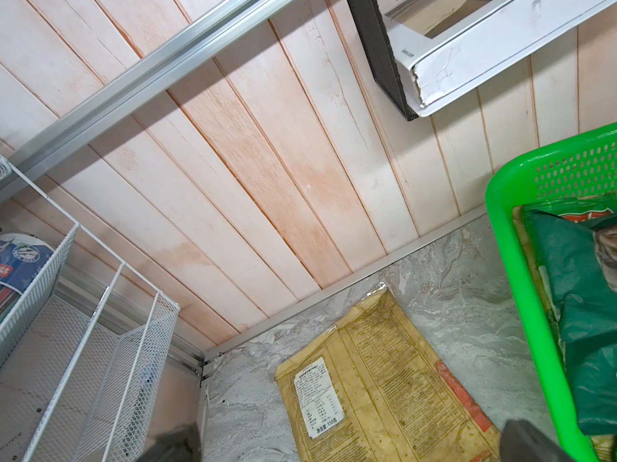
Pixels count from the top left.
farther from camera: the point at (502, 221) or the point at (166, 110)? the point at (166, 110)
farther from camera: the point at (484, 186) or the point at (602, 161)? the point at (484, 186)
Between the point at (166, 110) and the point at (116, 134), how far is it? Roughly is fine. approx. 65 mm
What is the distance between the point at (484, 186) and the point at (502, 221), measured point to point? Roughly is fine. approx. 177 mm
